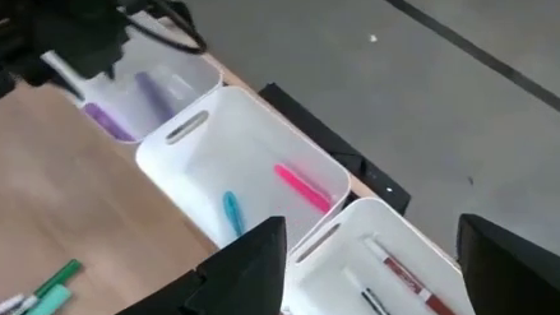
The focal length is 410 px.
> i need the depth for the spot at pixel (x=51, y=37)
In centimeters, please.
37.7
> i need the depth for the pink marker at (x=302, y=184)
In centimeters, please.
48.7
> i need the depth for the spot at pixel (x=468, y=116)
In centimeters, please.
159.2
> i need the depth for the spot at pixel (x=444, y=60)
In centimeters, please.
176.6
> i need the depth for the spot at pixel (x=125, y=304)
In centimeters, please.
44.1
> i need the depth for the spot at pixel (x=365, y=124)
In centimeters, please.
160.2
